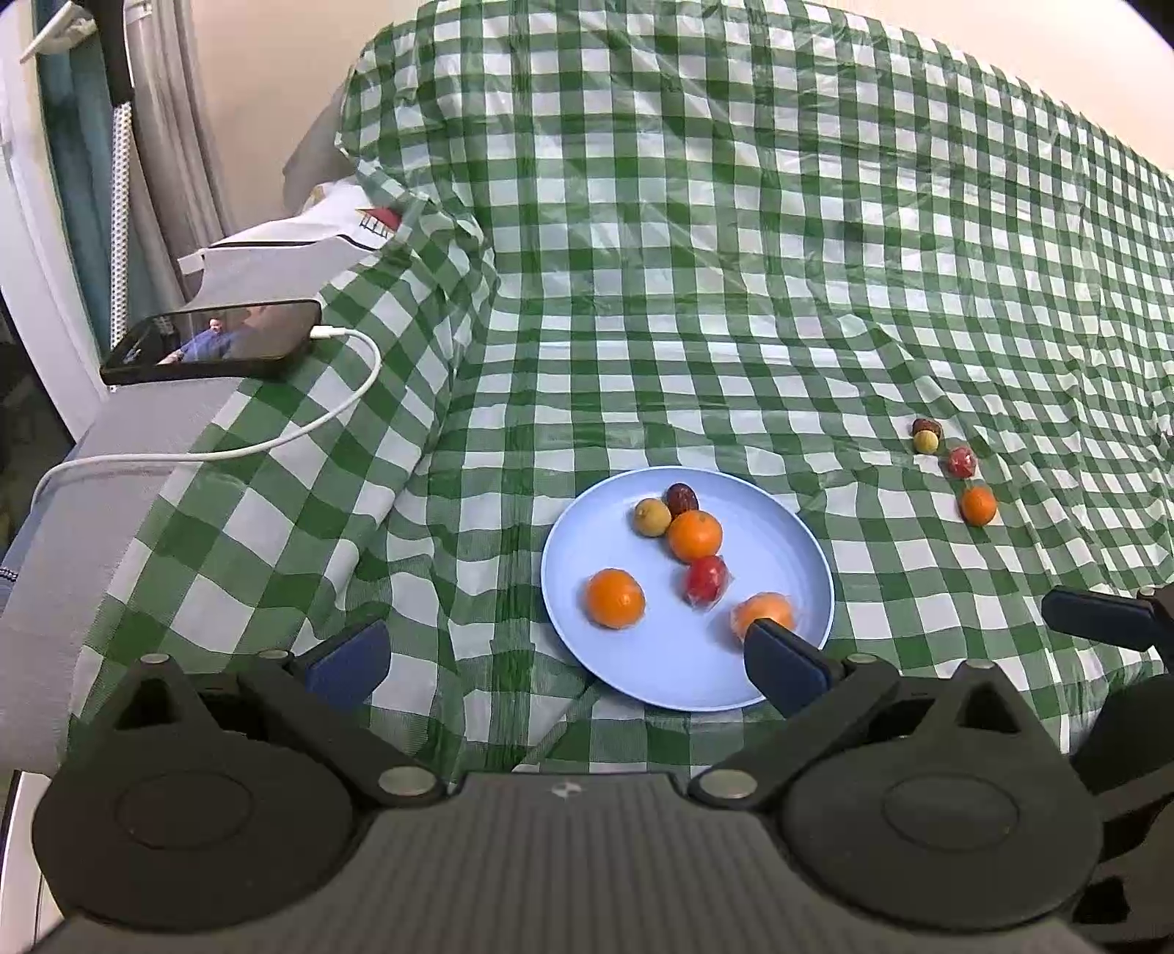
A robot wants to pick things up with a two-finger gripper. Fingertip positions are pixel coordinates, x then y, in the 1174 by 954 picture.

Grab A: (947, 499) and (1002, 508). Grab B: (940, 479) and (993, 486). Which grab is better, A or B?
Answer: A

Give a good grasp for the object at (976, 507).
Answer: [[955, 490], [999, 527]]

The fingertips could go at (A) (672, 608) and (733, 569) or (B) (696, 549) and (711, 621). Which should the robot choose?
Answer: A

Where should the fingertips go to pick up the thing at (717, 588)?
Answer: [[659, 587], [746, 587]]

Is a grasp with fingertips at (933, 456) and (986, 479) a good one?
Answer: Yes

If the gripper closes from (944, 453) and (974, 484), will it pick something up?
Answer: Yes

